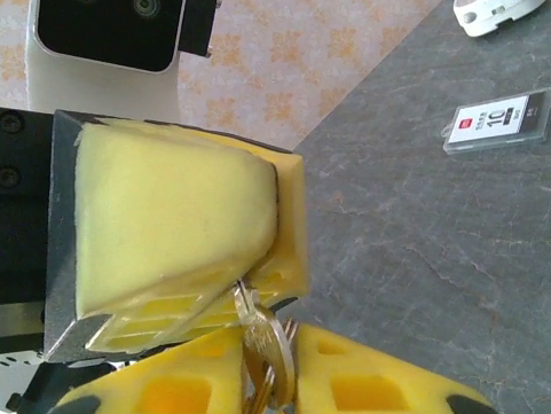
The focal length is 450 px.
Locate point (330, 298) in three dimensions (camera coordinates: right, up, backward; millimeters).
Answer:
(51, -85, -425)

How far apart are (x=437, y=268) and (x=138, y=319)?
1.056 feet

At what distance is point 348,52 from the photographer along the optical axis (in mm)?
710

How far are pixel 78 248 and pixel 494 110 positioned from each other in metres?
0.421

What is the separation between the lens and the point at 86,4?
0.429 feet

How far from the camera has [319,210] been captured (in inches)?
20.63

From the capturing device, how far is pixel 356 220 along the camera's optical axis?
467 millimetres

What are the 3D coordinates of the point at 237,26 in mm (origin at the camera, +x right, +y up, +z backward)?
(-56, 266, -645)

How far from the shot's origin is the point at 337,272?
440 mm

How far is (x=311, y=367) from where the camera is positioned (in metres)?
0.074

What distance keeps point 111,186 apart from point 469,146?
402mm

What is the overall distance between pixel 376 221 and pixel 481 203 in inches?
4.09

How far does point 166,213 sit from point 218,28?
2.058ft

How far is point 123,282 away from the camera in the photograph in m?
0.072

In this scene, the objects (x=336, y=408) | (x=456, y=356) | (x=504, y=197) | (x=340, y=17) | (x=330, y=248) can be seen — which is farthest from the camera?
(x=340, y=17)

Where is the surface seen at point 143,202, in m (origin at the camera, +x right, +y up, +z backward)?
(-0.022, 0.001, -0.073)

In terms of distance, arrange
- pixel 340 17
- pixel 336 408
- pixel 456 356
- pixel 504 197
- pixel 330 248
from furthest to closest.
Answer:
pixel 340 17, pixel 330 248, pixel 504 197, pixel 456 356, pixel 336 408

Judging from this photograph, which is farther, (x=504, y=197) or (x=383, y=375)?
(x=504, y=197)

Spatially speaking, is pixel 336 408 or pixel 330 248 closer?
pixel 336 408

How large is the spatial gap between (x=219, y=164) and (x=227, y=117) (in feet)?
2.108

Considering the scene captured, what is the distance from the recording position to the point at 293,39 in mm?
677

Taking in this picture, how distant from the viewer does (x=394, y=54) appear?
0.627 metres

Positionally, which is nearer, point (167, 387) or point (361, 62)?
point (167, 387)
